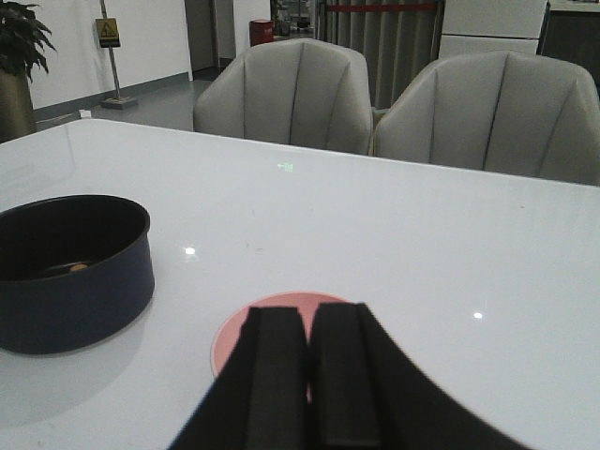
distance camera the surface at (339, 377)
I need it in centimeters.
About 9cm.
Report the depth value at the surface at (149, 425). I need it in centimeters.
About 35cm.
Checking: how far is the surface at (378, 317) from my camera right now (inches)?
About 18in.
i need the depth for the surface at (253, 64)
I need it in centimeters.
About 123cm.
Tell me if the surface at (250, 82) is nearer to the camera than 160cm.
Yes.
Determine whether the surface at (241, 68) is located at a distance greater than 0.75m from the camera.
Yes.
